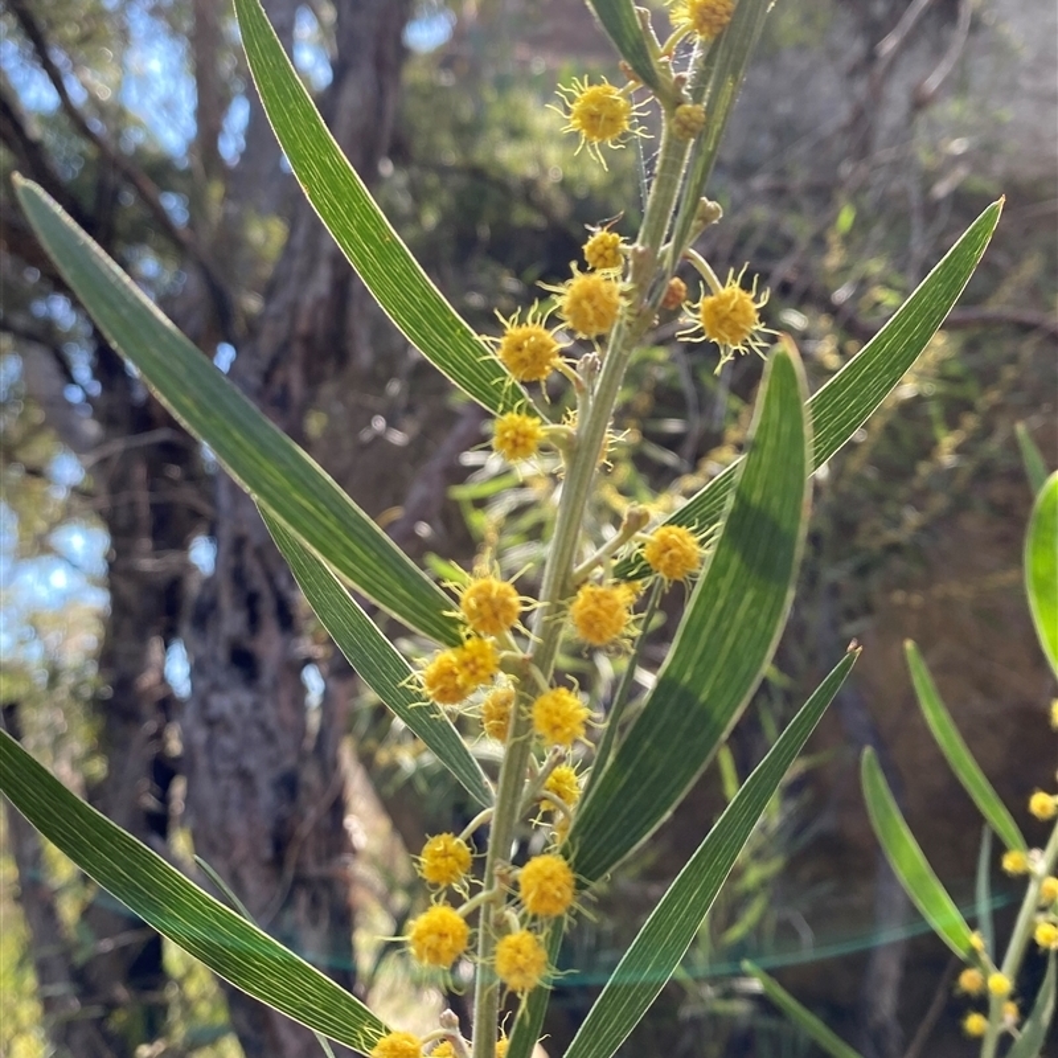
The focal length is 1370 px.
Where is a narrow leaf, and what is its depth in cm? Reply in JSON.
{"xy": [713, 636], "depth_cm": 11.9}
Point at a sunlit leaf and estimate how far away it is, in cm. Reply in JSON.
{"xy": [240, 430], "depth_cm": 12.4}
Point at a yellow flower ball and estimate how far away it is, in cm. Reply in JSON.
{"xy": [589, 303], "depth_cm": 13.0}
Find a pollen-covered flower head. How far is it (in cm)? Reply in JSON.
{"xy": [730, 318], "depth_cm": 13.9}
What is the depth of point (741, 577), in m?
0.117
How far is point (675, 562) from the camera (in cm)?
13.3
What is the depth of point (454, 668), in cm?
13.2
